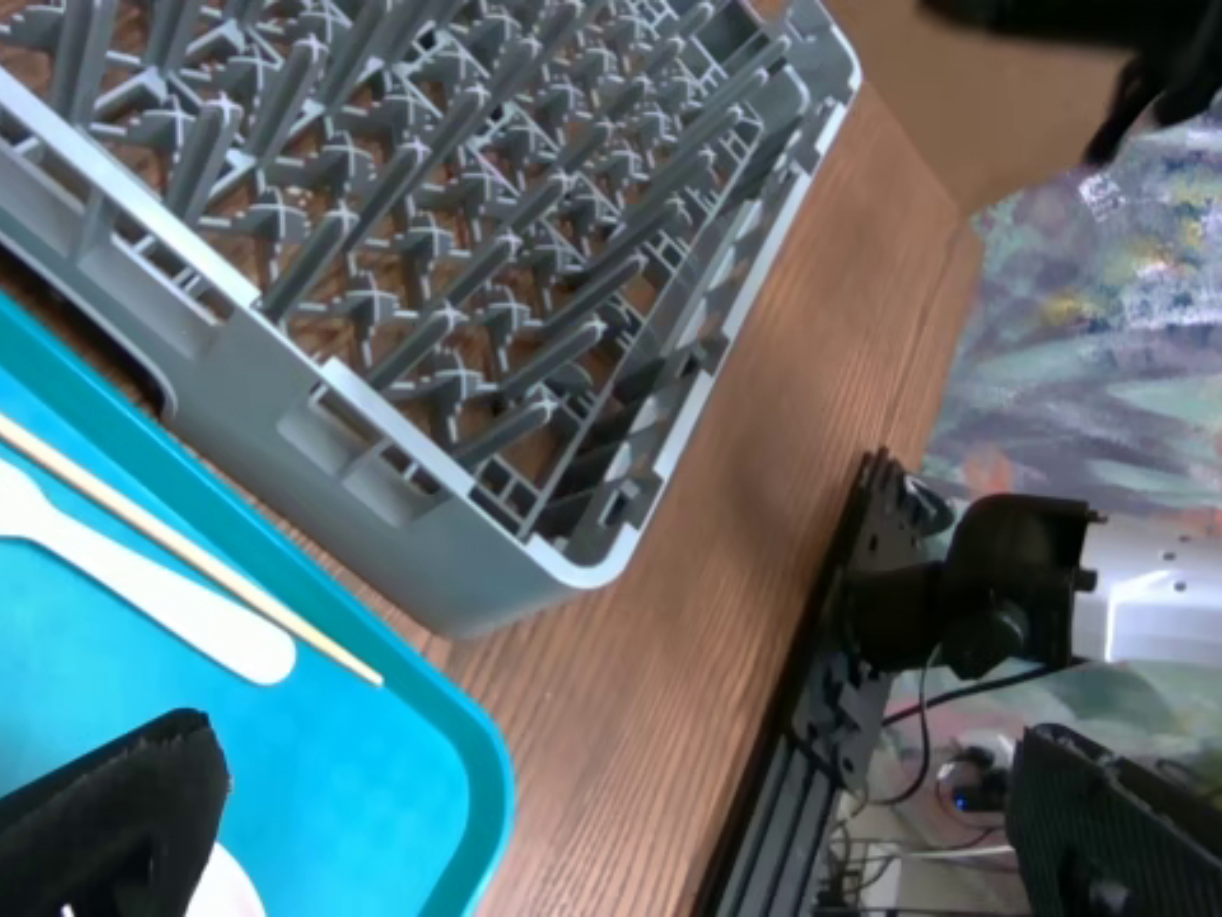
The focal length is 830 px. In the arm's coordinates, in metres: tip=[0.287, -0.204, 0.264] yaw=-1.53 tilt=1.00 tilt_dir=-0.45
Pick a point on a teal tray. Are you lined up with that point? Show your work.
Teal tray: pixel (370, 811)
Where the gripper would land if it went straight down: (163, 770)
Gap right in the picture: about 0.080 m
Gap up in the picture: about -0.014 m
Picture right, in the arm's axes = (cos(yaw), sin(yaw)) = (cos(-1.53), sin(-1.53)) = (0.041, -0.999)
Picture up, in the arm's axes = (-sin(yaw), cos(yaw)) = (0.999, 0.041)
Move = gap right * picture right + gap up * picture up = 0.080 * (0.041, -0.999) + (-0.014) * (0.999, 0.041) = (-0.011, -0.080) m
New position = tip + move = (0.287, -0.204) + (-0.011, -0.080) = (0.276, -0.284) m
Length of the move = sqrt((-0.011)^2 + (-0.080)^2) = 0.081 m
Lined up (within 0.02 m)? 0.081 >= 0.02, so no
